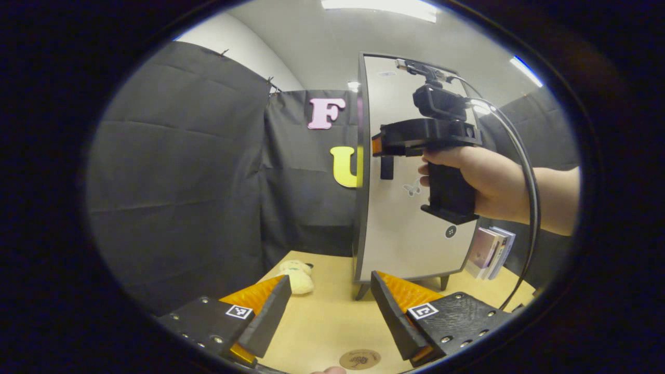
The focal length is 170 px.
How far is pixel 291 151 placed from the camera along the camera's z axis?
3.374 ft

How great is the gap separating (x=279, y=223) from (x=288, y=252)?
0.25 metres

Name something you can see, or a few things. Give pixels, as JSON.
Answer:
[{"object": "round coaster", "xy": [360, 359]}, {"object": "desk", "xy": [322, 322]}]

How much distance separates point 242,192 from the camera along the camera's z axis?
2.892ft

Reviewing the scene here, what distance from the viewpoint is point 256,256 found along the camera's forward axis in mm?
917

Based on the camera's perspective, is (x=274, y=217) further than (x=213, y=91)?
Yes

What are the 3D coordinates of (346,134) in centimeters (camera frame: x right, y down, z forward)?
(10.7, -41.7, 105.6)

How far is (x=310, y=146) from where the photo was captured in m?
1.04

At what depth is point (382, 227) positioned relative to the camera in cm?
41.2

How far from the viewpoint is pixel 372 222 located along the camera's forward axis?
1.353ft

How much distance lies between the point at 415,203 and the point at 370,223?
0.14 m

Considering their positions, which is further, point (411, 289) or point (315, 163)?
point (315, 163)

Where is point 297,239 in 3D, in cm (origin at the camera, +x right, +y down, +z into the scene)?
(-22.4, 38.2, 105.2)

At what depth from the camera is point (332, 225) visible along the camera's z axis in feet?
3.36

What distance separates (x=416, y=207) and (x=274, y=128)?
1024mm

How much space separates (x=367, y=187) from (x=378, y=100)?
27.7 centimetres

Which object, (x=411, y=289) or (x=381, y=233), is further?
(x=381, y=233)

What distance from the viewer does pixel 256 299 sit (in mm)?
90
